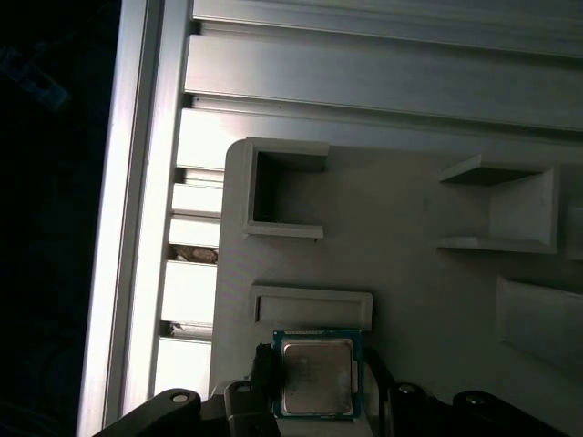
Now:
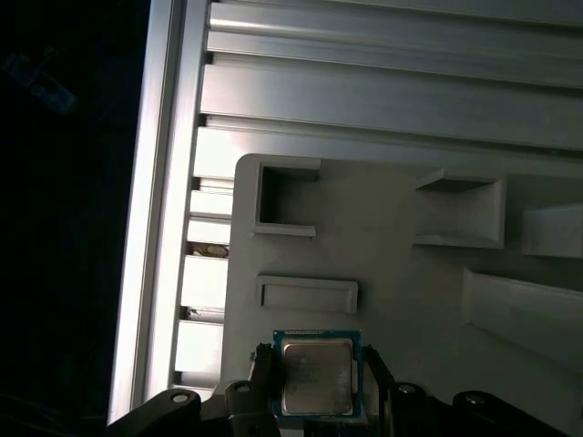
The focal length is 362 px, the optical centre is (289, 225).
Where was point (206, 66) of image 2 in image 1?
[192, 37]
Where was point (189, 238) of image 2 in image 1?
[171, 241]
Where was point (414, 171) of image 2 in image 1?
[439, 161]
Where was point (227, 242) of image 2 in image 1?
[216, 245]
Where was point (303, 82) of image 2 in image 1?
[307, 56]
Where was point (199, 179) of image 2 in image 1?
[184, 171]
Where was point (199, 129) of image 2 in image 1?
[184, 111]
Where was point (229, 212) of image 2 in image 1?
[218, 209]
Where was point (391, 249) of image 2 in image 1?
[411, 254]
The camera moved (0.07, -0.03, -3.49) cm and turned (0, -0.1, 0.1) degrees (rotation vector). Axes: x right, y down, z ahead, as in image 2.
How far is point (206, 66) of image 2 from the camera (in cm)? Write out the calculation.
Same point in image 1: (192, 37)
Lens distortion: small
Corrected for the turn = (192, 37) rotated by (0, 0.1, -0.1) degrees = (192, 37)
Parallax in y = 37 - 66 = -29 px
Pixels from centre = 37 - 225 = -188 px
Depth = (focal length * move down - pixels from centre * move ahead) / parallax = (362 * (-0.03) - (-188) * (-3.49)) / (-29) = (-10.86 - 656.12) / (-29) = -666.98 / (-29) = 23.0 cm
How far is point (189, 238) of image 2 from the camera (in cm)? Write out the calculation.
Same point in image 1: (171, 241)
Lens distortion: small
Corrected for the turn = (171, 241) rotated by (0, 0.1, -0.1) degrees = (172, 241)
Parallax in x = 172 - 189 = -17 px
Pixels from centre = 172 - 289 = -117 px
Depth = (focal length * move right - pixels from centre * move ahead) / parallax = (362 * 0.07 - (-117) * (-3.49)) / (-17) = (25.34 - 408.33) / (-17) = -382.99 / (-17) = 22.5 cm
